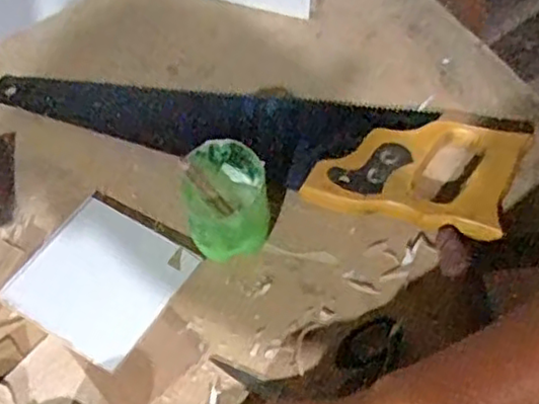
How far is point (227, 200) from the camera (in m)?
0.44
